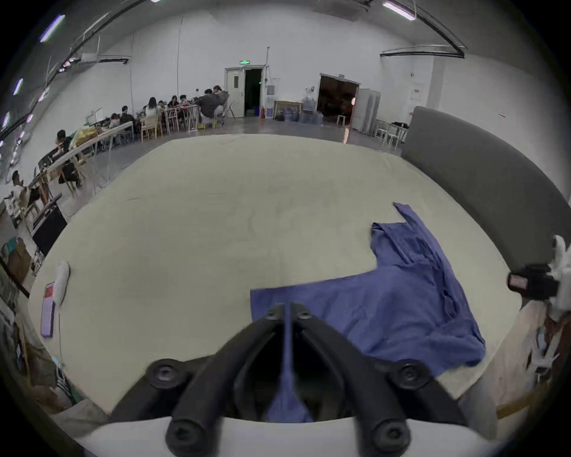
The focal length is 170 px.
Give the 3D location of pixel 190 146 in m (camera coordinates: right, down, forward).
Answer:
(-0.589, -0.508, 0.878)

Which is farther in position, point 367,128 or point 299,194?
point 367,128

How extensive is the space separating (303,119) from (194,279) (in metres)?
6.388

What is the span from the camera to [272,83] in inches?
185.06

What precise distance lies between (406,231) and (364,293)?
25.8cm

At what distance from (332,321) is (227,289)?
18.0 cm

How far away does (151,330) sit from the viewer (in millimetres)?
188

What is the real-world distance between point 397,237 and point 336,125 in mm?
7373

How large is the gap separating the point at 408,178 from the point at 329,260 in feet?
2.737

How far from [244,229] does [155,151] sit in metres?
1.063

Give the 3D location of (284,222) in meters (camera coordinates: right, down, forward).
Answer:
(-0.003, -0.013, 0.407)

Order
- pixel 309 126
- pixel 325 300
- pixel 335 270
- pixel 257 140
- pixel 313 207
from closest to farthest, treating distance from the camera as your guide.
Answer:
pixel 325 300 < pixel 335 270 < pixel 313 207 < pixel 257 140 < pixel 309 126

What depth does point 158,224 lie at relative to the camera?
1.197 feet

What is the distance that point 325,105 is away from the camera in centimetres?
574.6

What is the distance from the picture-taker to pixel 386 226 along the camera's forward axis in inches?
16.05

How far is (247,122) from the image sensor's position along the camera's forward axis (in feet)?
15.674

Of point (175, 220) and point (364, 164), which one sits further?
point (364, 164)

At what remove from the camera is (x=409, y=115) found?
5.151 meters

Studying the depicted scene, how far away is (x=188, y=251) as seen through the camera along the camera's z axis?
1.042ft

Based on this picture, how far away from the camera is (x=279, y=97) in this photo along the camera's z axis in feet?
16.698

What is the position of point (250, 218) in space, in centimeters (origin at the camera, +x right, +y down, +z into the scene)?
(-8.4, -2.4, 40.9)

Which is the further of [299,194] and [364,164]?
[364,164]

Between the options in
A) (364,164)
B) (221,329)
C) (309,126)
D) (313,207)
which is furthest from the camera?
(309,126)
